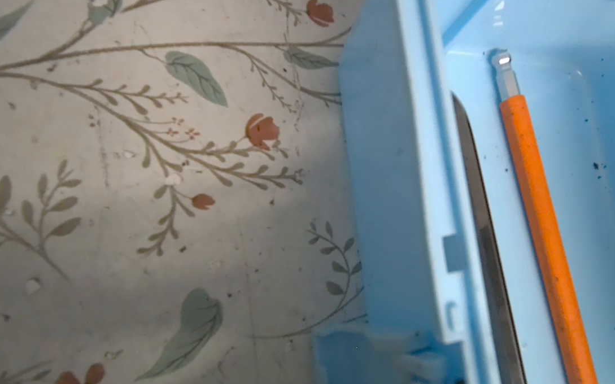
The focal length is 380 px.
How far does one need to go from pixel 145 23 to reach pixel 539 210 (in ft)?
0.529

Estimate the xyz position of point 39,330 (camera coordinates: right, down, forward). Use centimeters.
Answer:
(-7.1, 3.6, 12.0)

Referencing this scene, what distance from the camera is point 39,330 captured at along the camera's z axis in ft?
0.394

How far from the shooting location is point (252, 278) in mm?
132

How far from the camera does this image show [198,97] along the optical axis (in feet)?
0.463

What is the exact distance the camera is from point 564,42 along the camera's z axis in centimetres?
15.5

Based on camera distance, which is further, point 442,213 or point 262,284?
point 262,284

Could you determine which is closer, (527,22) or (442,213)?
(442,213)

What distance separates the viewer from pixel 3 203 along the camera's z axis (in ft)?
0.410

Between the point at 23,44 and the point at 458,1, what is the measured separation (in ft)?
0.458

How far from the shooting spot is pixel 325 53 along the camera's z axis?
0.154 m

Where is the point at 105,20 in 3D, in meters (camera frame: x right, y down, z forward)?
(-0.062, -0.051, 0.141)

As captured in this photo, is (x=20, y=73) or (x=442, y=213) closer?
(x=442, y=213)

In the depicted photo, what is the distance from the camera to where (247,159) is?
14.0 cm

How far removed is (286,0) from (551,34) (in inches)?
4.43

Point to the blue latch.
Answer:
[345,382]

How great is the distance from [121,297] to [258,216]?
0.045m

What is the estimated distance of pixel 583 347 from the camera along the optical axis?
13.7 centimetres
